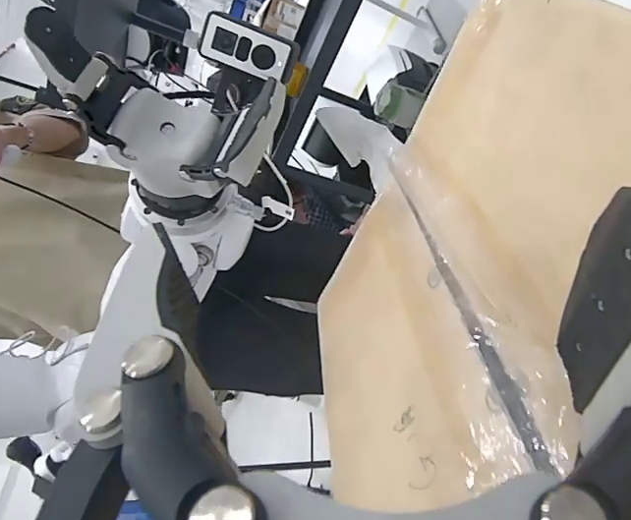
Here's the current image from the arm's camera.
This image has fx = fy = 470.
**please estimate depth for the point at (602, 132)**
~12.7 centimetres

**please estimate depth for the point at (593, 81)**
~13.2 centimetres

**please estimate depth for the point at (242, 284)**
~86.9 centimetres

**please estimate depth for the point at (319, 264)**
~90.2 centimetres

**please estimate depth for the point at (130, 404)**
~8.4 centimetres

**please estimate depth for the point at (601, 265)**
~8.7 centimetres

